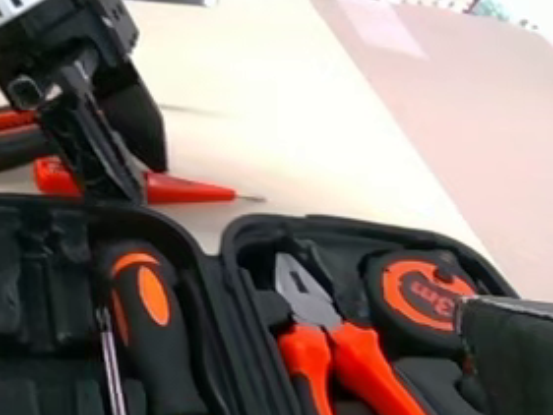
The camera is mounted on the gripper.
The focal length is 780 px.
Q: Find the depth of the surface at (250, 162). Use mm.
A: 445
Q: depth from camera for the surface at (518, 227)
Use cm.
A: 49.2
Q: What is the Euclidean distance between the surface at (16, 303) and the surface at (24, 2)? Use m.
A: 0.118
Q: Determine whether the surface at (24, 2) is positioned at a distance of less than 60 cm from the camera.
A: Yes.
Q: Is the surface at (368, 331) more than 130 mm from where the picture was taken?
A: Yes.
